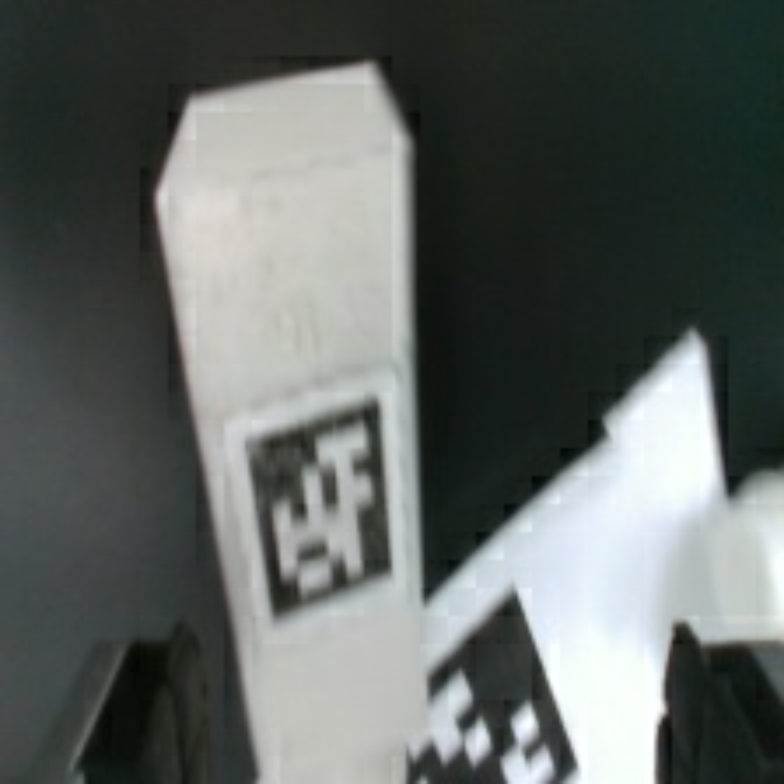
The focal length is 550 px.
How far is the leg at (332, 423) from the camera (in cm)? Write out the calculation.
Actual size: about 3.1 cm
Opposite edges: (199, 427), (416, 422)
Size in pixels = sqrt((416 - 199)^2 + (427 - 422)^2) = 217 px
Depth = focal length * actual size / size in pixels = 550 * 3.1 / 217 = 7.9 cm
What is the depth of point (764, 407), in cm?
13.8
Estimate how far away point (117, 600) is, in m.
0.116
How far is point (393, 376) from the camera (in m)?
0.081
